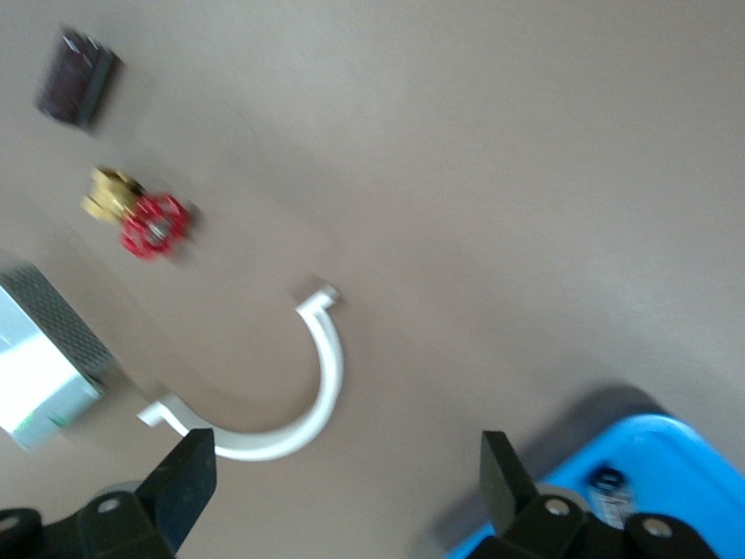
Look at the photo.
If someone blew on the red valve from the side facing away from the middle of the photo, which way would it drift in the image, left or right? right
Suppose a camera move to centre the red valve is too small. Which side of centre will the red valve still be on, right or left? left
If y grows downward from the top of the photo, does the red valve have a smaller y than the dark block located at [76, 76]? no
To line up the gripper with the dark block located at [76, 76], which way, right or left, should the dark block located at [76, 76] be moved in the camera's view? right
